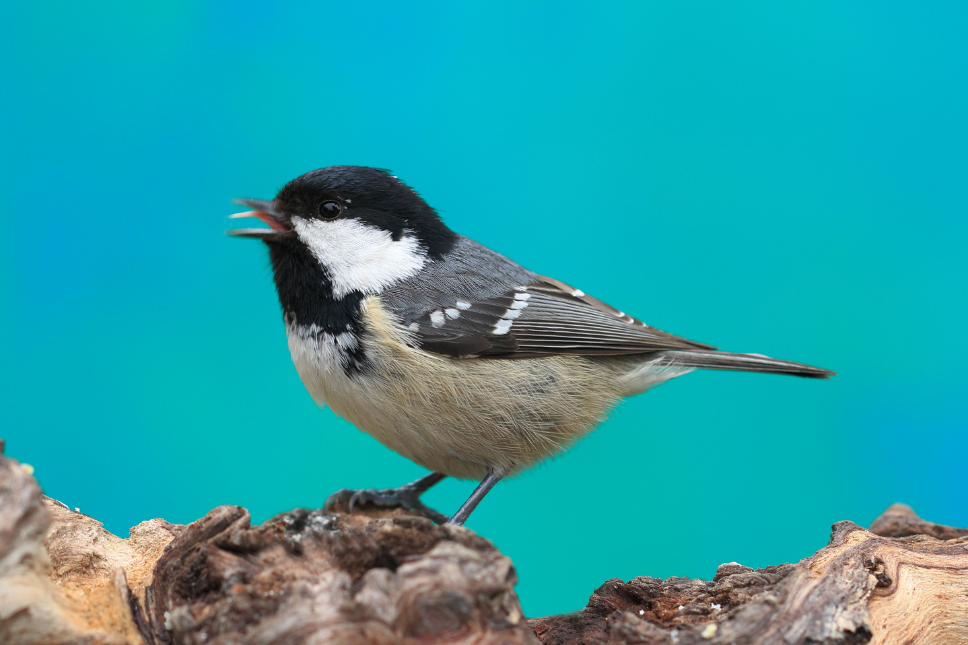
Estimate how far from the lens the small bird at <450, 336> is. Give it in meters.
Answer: 0.167m
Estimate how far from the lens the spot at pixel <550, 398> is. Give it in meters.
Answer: 0.171m
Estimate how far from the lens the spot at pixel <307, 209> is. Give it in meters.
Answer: 0.171m
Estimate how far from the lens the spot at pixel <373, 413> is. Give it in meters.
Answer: 0.165m
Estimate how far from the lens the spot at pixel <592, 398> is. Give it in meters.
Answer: 0.177m
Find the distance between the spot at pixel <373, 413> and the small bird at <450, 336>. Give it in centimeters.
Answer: 1.8cm
